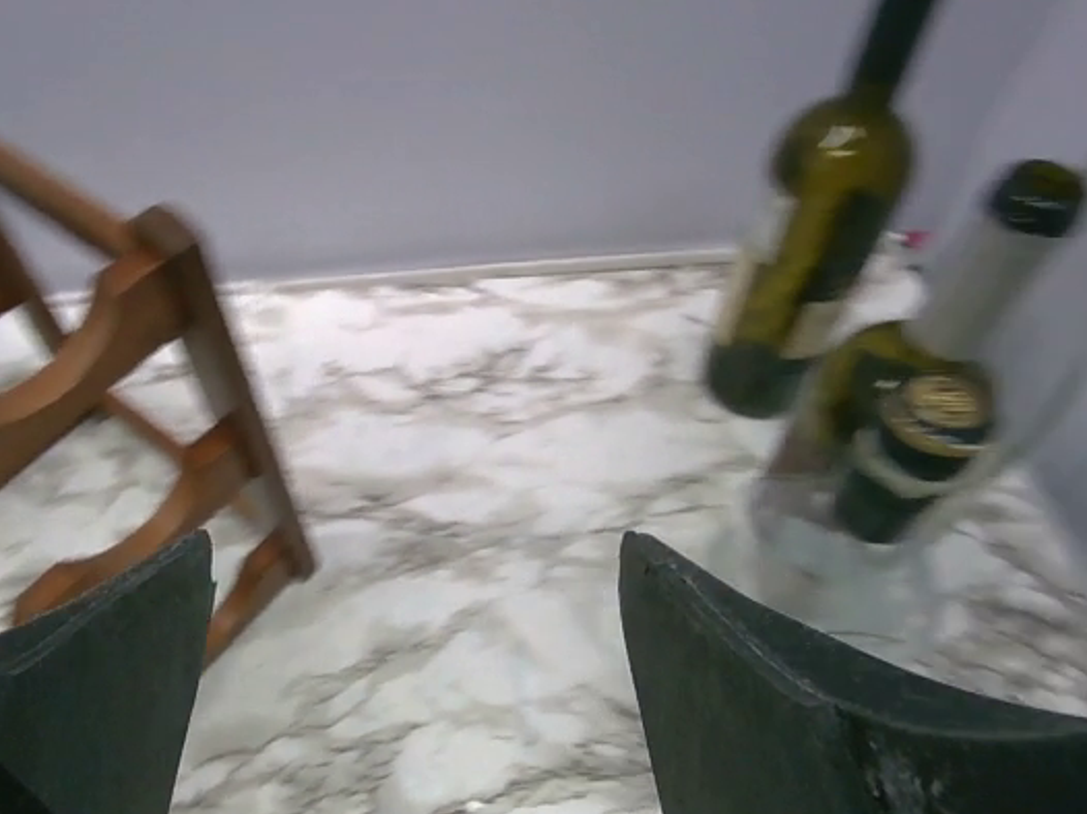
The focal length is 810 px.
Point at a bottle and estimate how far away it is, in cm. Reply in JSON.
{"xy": [840, 166], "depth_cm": 41.0}
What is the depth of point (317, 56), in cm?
52.1
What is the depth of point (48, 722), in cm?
8.9
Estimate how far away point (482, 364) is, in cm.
59.9
